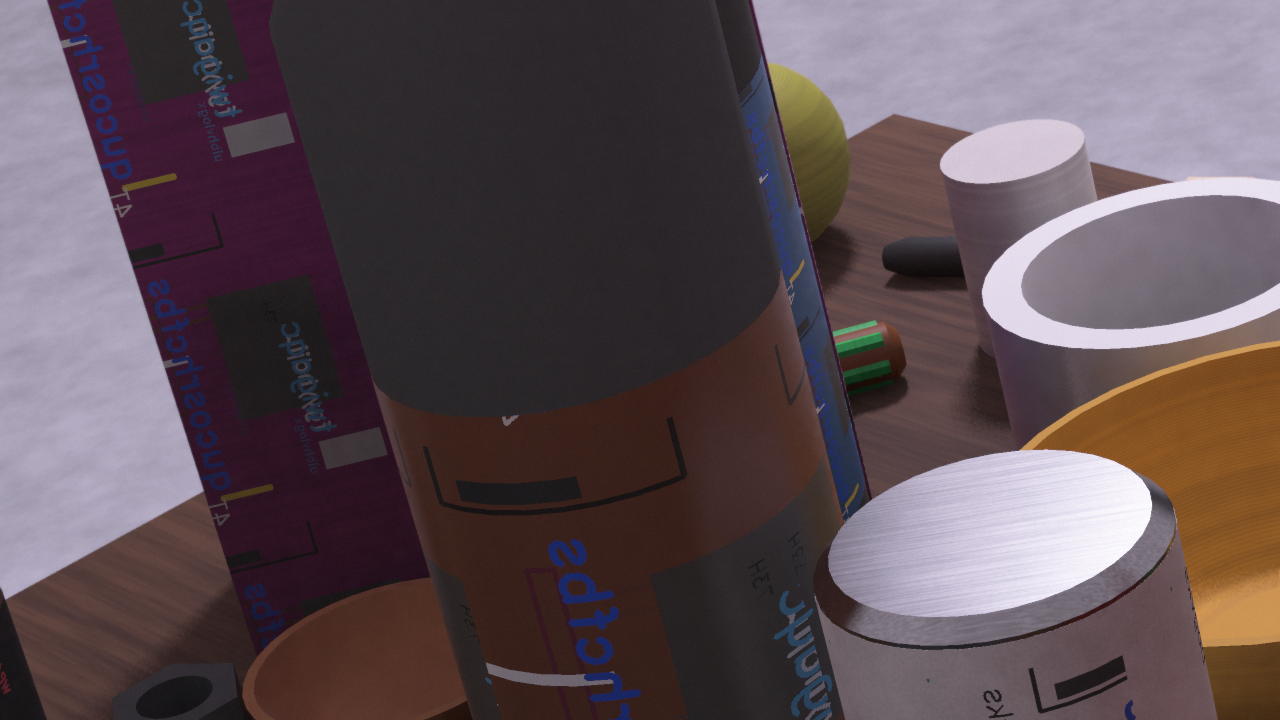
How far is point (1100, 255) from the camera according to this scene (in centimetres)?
109.9

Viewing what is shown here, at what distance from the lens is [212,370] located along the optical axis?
105.1 cm

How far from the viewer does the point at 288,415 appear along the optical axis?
1.058 m

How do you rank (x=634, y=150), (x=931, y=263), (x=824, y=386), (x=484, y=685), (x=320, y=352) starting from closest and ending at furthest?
1. (x=634, y=150)
2. (x=484, y=685)
3. (x=824, y=386)
4. (x=320, y=352)
5. (x=931, y=263)

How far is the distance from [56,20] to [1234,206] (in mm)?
314

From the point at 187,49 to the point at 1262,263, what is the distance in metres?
0.293

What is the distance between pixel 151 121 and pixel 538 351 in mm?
243

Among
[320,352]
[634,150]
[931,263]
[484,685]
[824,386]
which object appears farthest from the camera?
[931,263]

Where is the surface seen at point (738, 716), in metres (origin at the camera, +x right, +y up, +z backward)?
(0.020, -0.074, -0.848)

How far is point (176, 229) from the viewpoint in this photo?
40.73 inches

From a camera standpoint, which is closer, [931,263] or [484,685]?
[484,685]

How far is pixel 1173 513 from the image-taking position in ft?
2.687

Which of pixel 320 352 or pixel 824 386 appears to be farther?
pixel 320 352

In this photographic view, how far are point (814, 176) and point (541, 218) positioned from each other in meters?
0.422

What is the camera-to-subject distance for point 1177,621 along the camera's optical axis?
0.812 meters

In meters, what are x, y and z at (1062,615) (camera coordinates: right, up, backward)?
(0.081, -0.049, -0.792)

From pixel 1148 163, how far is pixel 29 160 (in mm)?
1209

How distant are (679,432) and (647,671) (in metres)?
0.053

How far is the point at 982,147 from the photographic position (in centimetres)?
113.7

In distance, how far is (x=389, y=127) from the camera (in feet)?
2.605

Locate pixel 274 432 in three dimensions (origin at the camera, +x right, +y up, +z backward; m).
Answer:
(-0.094, -0.019, -1.059)

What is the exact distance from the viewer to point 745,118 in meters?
0.945

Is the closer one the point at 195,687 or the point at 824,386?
the point at 824,386
